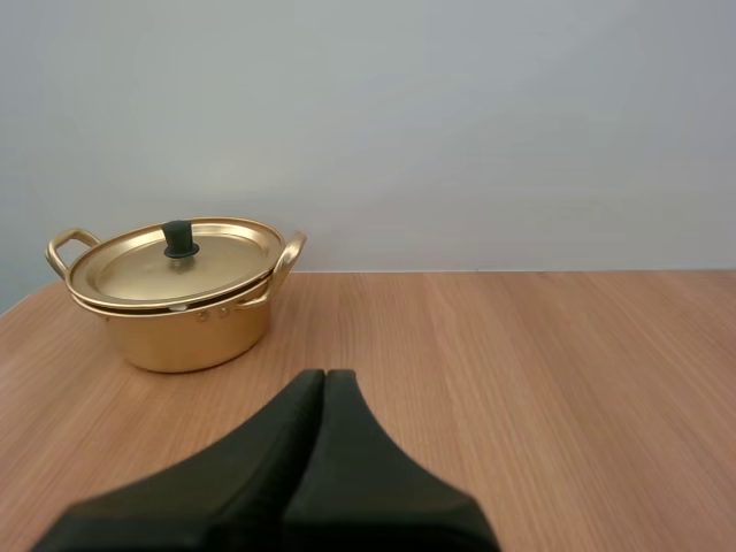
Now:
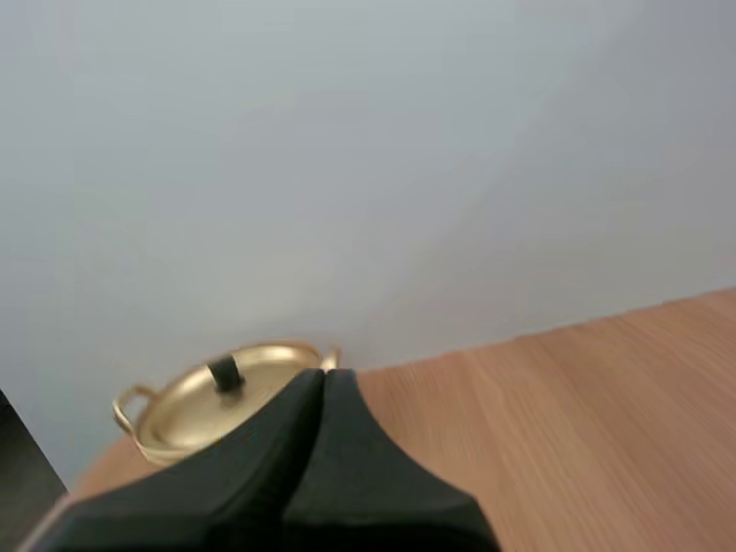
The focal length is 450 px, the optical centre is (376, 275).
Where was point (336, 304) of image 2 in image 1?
[308, 194]
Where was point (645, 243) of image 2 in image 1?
[628, 206]
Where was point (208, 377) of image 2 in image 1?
[160, 239]
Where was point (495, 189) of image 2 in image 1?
[501, 111]
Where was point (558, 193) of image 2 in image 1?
[562, 133]
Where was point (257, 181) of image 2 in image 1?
[250, 33]
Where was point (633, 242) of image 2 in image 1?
[616, 202]
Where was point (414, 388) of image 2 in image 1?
[370, 296]
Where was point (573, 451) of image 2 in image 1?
[513, 381]
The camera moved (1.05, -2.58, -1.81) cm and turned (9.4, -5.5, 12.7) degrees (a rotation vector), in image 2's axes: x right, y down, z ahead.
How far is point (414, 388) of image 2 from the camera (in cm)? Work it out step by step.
Same point in image 1: (370, 296)
Lens distortion: small
With the camera's turn undone = (370, 296) rotated by (-9.4, 5.5, -12.7) degrees = (427, 367)
Shift in y = 367 − 388 = -21 px
Pixels from centre = 367 − 275 = 92 px
Depth = (focal length × move down − pixels from centre × move ahead) ÷ shift = (450 × (-2.58) − 92 × (-1.81)) ÷ (-21) = (-1161 − (-166.52)) ÷ (-21) = -994.48 ÷ (-21) = 47.4 cm
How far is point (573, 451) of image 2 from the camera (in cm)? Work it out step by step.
Same point in image 1: (513, 381)
Lens distortion: small
With the camera's turn undone = (513, 381) rotated by (-9.4, 5.5, -12.7) degrees = (600, 426)
Shift in x = 600 − 573 = 27 px
Pixels from centre = 600 − 376 = 224 px
Depth = (focal length × move right − pixels from centre × move ahead) ÷ shift = (450 × 1.05 − 224 × (-1.81)) ÷ 27 = (472.5 − (-405.44)) ÷ 27 = 877.94 ÷ 27 = 32.5 cm
